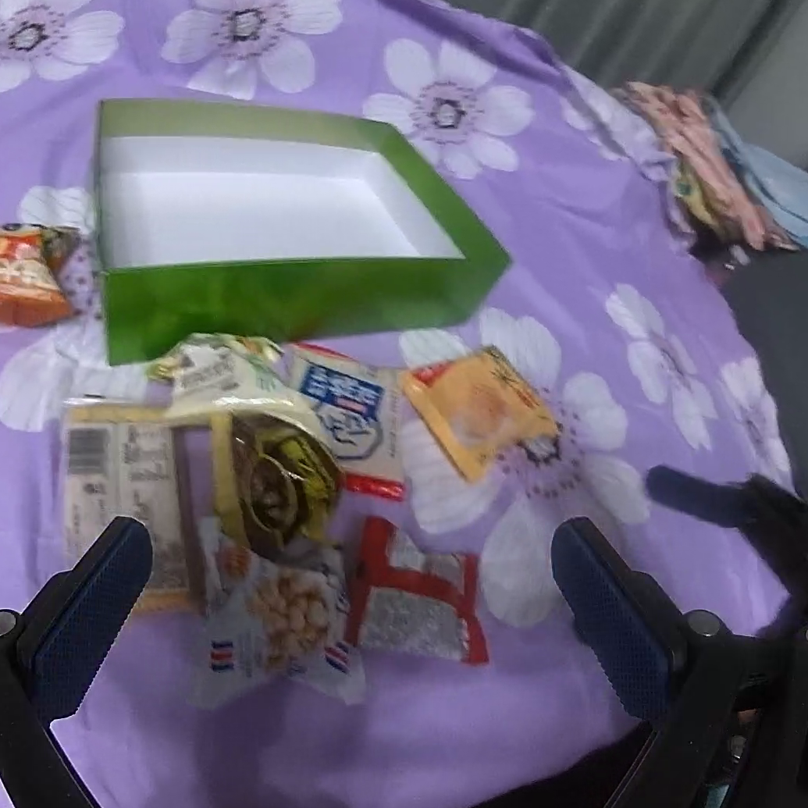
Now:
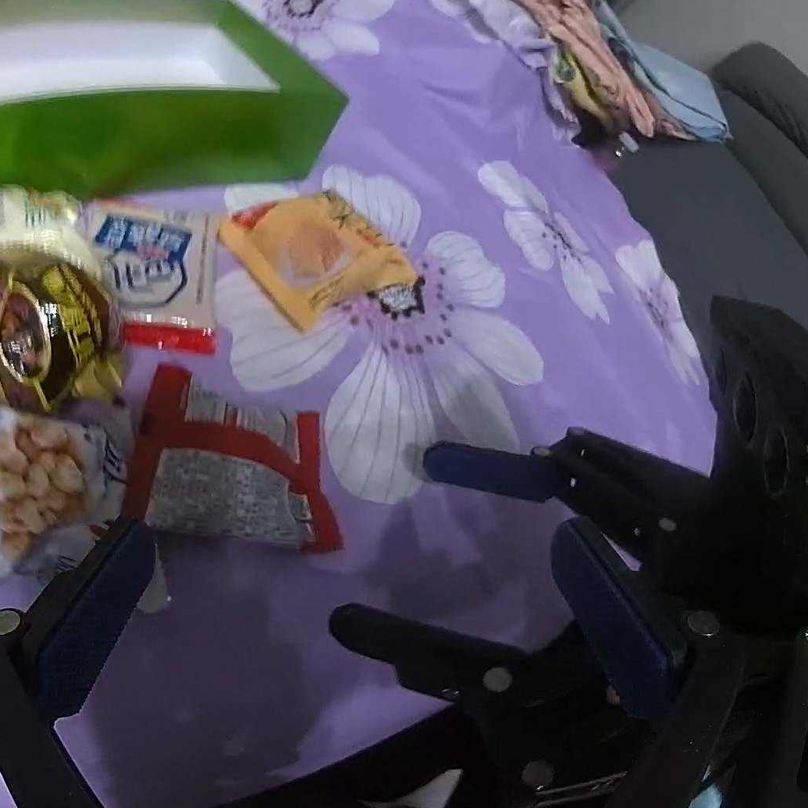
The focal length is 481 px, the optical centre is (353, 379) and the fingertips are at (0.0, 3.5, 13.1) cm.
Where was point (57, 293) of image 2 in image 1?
[297, 462]
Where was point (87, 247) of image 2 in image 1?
[309, 410]
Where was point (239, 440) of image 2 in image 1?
[430, 583]
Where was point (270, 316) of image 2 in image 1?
[443, 466]
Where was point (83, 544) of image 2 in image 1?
[320, 661]
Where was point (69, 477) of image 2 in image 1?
[318, 616]
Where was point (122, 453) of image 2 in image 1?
[345, 590]
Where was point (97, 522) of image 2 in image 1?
[329, 644]
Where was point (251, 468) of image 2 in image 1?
[438, 606]
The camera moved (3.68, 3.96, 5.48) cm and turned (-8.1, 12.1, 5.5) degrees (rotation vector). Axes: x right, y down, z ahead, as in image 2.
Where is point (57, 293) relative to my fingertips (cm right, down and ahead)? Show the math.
Match in image 1: (297, 462)
Lens distortion: too large to triangulate
Depth by eye ~ 13.6 cm
Right of the camera ~ -9.8 cm
Down from the camera ~ -2.9 cm
Offset = (right, down, depth) - fingertips = (-9.8, -2.9, 13.6) - (0.0, 3.5, 13.1) = (-9.8, -6.4, 0.5) cm
Between the fingers? no
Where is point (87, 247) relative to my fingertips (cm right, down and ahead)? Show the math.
Match in image 1: (309, 410)
Lens distortion: too large to triangulate
Depth by eye ~ 15.8 cm
Right of the camera ~ -10.1 cm
Down from the camera ~ -5.0 cm
Offset = (right, down, depth) - fingertips = (-10.1, -5.0, 15.8) - (0.0, 3.5, 13.1) = (-10.1, -8.5, 2.7) cm
Between the fingers? no
